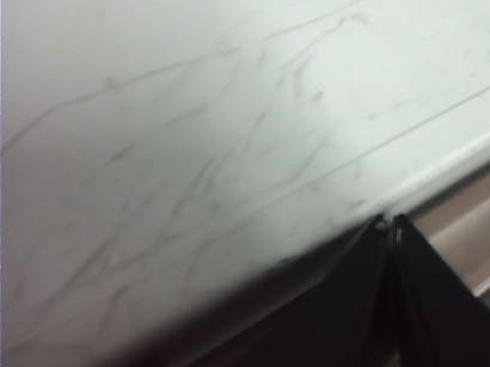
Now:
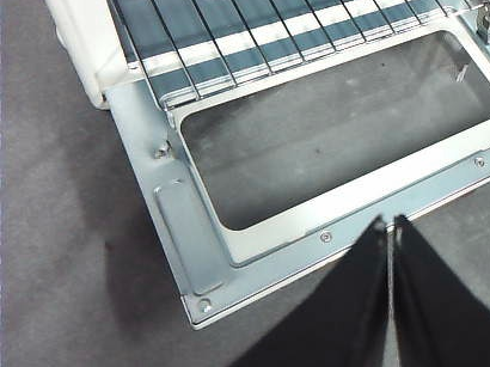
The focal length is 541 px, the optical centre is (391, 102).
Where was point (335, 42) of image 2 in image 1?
hidden
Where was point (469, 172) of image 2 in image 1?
out of view
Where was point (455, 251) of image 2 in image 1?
out of view
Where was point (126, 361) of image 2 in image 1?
out of view
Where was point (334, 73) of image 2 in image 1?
hidden
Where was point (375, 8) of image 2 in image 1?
hidden
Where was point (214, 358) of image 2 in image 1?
out of view
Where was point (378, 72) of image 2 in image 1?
hidden
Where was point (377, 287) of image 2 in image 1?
on the gripper
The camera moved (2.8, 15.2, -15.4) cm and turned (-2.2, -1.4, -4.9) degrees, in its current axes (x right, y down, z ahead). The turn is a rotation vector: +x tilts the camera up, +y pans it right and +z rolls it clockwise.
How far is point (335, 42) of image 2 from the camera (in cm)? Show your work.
Same point in image 1: hidden, so can't triangulate
Depth by eye ≈ 40.5 cm
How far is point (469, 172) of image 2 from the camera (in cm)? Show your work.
Same point in image 1: out of view, so can't triangulate
Depth by eye ≈ 37.5 cm
